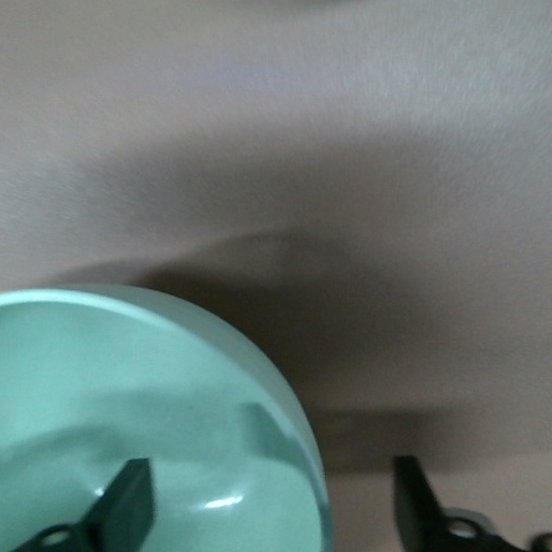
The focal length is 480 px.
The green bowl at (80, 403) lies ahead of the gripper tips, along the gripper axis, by 22 millimeters.
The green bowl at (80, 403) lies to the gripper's left.
